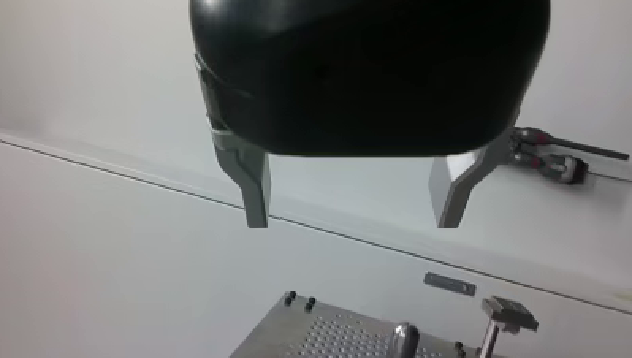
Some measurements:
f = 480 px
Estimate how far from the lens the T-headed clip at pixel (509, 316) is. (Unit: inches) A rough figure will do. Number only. 18
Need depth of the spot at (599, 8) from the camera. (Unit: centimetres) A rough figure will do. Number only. 131
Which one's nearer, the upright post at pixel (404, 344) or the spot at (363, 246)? upright post at pixel (404, 344)
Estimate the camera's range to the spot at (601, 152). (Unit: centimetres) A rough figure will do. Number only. 126
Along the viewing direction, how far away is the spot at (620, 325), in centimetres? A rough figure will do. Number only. 104
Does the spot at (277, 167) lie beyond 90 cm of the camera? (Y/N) Y
